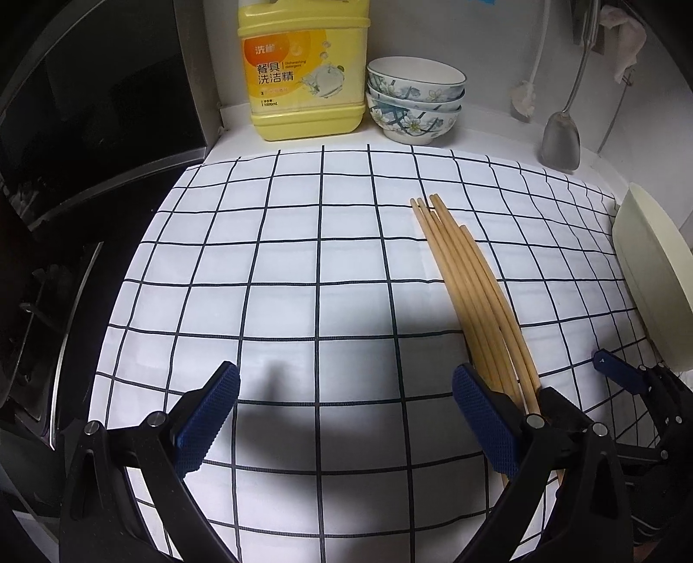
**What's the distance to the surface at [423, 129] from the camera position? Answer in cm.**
24.7 centimeters

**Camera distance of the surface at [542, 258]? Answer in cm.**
19.3 centimeters

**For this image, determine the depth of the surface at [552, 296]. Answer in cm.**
17.3 centimeters

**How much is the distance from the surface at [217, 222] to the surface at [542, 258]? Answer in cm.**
29.1 centimeters

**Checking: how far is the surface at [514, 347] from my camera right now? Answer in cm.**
14.8 centimeters

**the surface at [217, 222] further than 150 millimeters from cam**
yes

